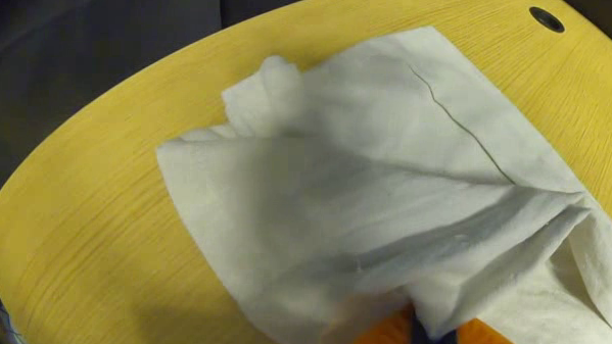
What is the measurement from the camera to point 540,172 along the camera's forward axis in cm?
16.5

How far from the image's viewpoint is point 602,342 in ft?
0.36

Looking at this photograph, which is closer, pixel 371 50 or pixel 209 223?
pixel 209 223

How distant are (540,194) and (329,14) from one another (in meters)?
0.21

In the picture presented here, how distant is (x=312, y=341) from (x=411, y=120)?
147 mm

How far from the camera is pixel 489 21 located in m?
0.25

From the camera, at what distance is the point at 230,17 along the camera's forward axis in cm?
51.0

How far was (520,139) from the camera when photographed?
0.583 ft

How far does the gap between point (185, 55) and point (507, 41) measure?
0.27 meters

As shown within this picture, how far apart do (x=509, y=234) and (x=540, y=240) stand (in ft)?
0.07

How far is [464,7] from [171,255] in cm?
33.0

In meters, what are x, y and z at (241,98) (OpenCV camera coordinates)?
(-0.039, -0.046, 0.182)

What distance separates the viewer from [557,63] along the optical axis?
22.9 centimetres

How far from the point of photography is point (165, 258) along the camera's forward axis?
15.2 centimetres

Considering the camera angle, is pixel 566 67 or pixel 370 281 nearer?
pixel 370 281

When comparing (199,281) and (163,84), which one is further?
(163,84)

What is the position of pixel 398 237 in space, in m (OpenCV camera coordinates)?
(0.043, 0.036, 0.148)

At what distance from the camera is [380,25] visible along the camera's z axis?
0.737 feet

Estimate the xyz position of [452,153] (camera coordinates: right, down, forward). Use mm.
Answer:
(83, -12, 173)

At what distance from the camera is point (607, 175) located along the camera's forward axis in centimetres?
16.9

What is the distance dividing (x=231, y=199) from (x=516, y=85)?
222 mm
